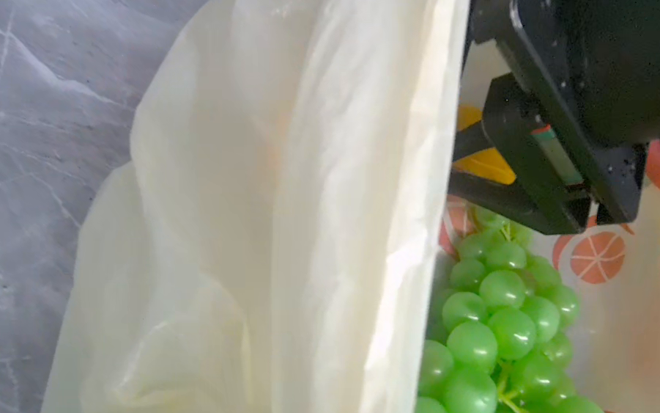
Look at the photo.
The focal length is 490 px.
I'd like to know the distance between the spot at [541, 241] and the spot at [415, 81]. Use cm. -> roughly 17.7cm
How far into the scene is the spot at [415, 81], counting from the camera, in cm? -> That's 8.5cm.
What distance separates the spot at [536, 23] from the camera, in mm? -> Approximately 144mm.
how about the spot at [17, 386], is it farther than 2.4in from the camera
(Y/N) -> Y
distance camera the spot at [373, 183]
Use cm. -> Estimated at 7.7cm.
